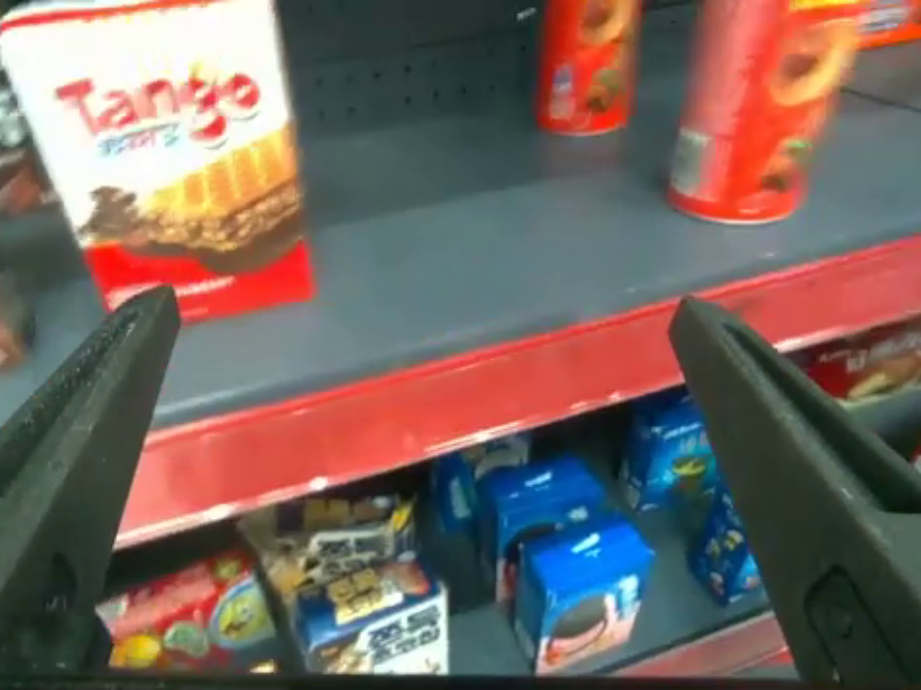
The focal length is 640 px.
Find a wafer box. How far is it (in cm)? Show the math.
Pixel: (171, 150)
Edges: (47, 171), (294, 135)
Size in the image = √((294 − 47)² + (171 − 135)²) = 250 px
True size ≈ 9.9 cm
Distance from the camera = focal length × true size ÷ size in the image = 640 × 9.9 ÷ 250 = 25.3 cm
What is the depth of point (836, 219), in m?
0.351
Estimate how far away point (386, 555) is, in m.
0.523
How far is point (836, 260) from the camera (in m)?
0.323
